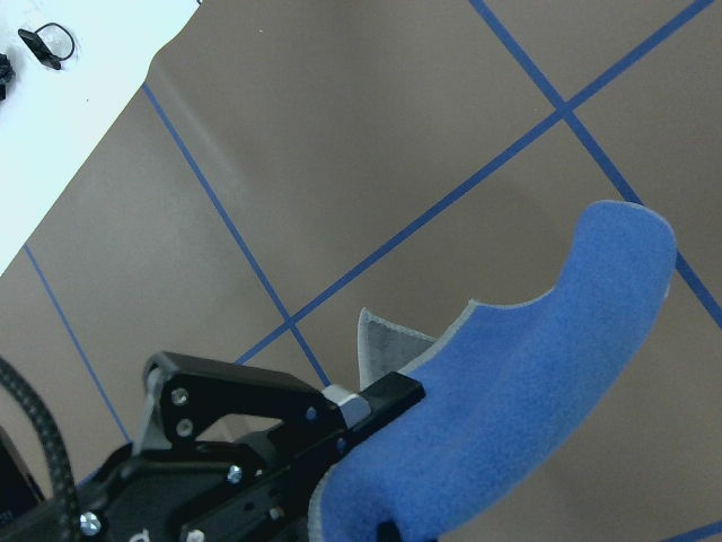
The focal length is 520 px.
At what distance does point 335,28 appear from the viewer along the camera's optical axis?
0.589 metres

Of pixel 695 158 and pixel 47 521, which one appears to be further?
pixel 695 158

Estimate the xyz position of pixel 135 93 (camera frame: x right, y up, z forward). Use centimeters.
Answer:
(-32.3, 25.1, 74.3)

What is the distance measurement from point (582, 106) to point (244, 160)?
0.404 meters

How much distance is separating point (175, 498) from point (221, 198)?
1.830 feet

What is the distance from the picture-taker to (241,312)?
708 millimetres

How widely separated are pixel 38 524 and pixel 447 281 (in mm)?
450

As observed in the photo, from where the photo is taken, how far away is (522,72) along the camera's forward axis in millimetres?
505

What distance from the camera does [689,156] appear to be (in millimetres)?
451

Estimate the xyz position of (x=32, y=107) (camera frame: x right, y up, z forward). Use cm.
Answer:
(-64.3, 31.4, 101.2)

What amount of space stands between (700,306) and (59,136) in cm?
105.8

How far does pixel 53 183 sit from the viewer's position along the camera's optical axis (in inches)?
39.78

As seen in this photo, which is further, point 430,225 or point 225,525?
point 430,225

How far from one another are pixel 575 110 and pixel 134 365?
2.355 ft

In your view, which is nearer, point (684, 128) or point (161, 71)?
point (684, 128)

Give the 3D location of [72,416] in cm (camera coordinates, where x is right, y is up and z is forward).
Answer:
(-51.0, -25.9, 91.7)

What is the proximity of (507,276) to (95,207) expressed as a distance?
64.3cm

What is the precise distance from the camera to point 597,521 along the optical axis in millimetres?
526

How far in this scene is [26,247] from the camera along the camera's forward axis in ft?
3.011

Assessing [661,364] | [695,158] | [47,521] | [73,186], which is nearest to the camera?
[47,521]

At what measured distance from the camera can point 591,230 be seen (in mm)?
296

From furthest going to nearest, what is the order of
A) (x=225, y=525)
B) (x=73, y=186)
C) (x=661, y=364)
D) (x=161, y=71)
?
1. (x=73, y=186)
2. (x=161, y=71)
3. (x=661, y=364)
4. (x=225, y=525)

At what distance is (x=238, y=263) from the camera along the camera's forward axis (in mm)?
700
